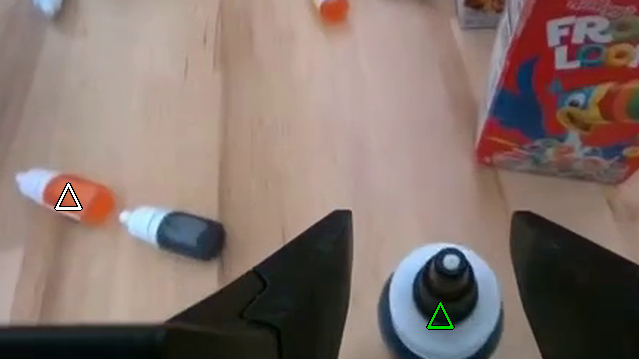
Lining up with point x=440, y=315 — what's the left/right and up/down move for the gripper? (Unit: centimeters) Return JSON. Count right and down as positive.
{"right_cm": 0.1, "down_cm": 1.5}
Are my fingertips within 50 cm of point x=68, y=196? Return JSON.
{"result": true}
